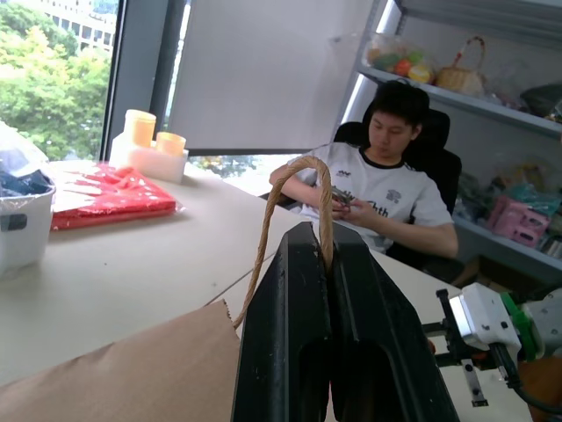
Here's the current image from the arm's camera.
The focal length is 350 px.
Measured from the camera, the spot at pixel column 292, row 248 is 7.5 cm away.
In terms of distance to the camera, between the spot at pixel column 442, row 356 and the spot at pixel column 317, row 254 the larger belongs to the spot at pixel column 442, row 356.
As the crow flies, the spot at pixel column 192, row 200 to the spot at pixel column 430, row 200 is 76.9 cm.
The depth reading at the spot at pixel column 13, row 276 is 34.6 cm.
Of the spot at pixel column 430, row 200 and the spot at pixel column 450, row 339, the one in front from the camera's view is the spot at pixel column 450, row 339.
